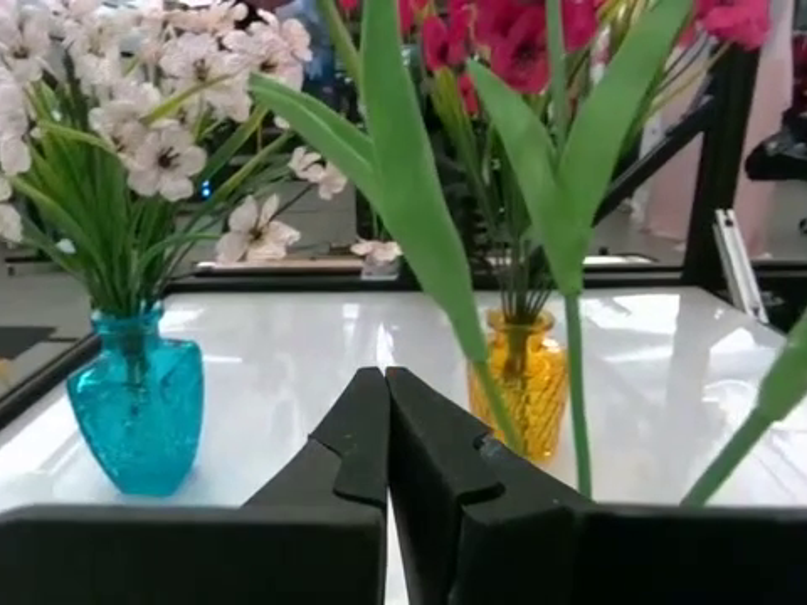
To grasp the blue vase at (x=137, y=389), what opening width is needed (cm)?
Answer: About 8.5 cm.
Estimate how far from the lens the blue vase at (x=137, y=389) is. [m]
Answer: About 0.353 m.
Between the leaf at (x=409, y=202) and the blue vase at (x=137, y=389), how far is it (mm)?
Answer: About 269 mm.
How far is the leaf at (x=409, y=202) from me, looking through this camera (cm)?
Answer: About 14.4 cm.
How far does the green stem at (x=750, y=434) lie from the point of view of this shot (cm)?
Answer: About 11.7 cm.
